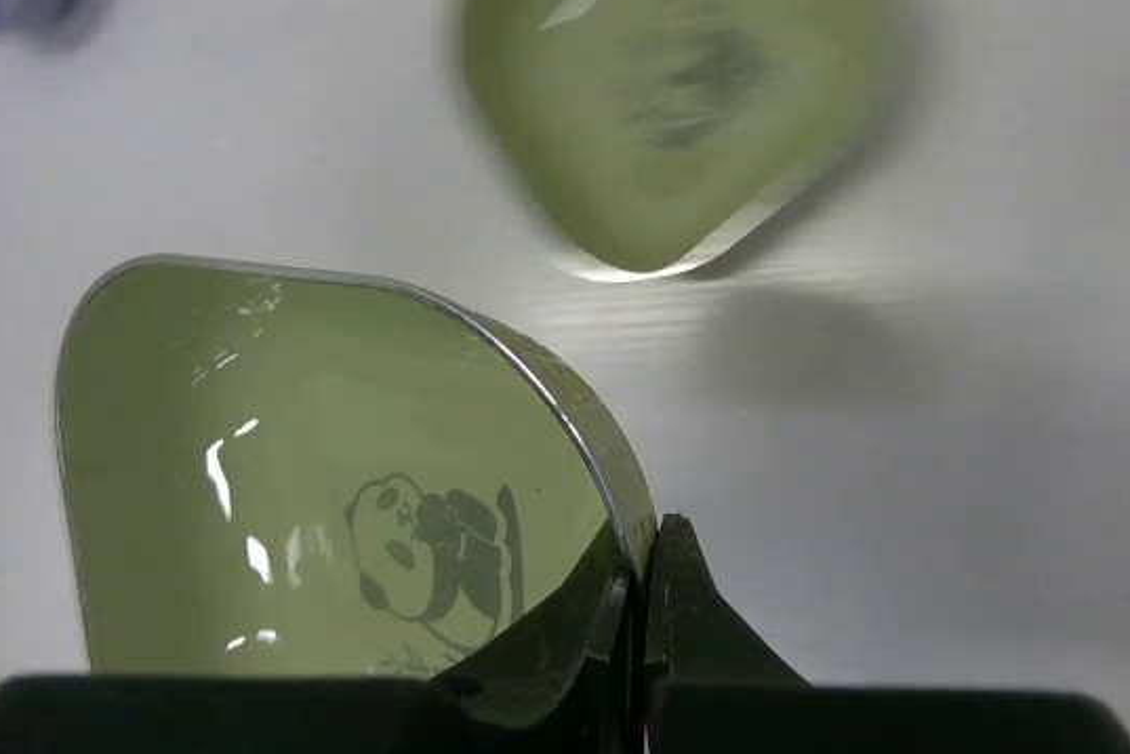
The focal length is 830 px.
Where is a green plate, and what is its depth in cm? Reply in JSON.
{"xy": [666, 81], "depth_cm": 31.5}
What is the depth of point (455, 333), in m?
0.165
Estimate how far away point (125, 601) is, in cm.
18.9
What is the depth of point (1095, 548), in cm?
28.6
